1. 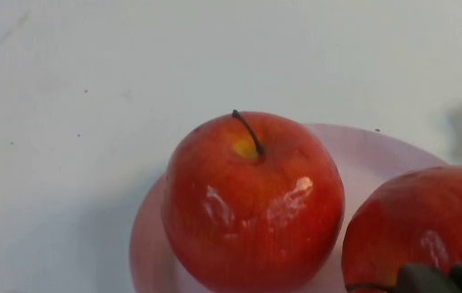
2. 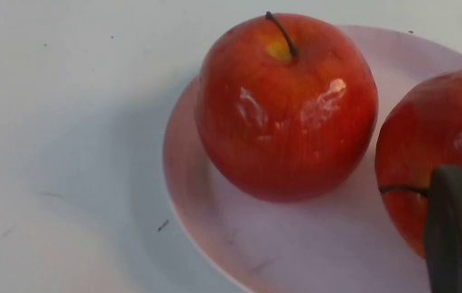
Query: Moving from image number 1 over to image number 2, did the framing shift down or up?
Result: down
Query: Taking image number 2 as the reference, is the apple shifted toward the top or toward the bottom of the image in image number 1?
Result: toward the bottom
